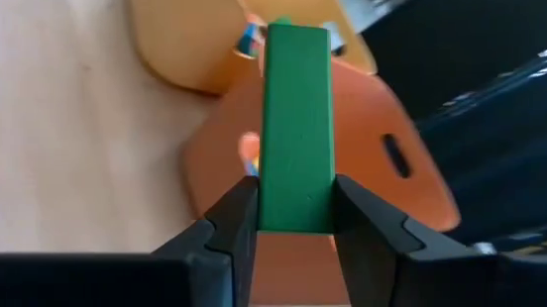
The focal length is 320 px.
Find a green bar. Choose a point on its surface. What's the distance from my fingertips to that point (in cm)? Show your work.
Where the fingertips would meet: at (293, 183), depth ~ 10.9 cm
Green bar: at (297, 138), depth ~ 10.7 cm
Forward = object depth - fingertip depth = 10.7 - 10.9 = -0.2 cm
Right of the fingertips ~ 0.1 cm
Down from the fingertips ~ -1.5 cm
Straight-line distance = sqrt(forward**2 + right**2 + down**2) = sqrt((-0.2)**2 + 0.1**2 + (-1.5)**2) = 1.5 cm
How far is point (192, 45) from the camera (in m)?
0.257
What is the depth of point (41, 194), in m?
0.185
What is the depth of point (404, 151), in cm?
39.1
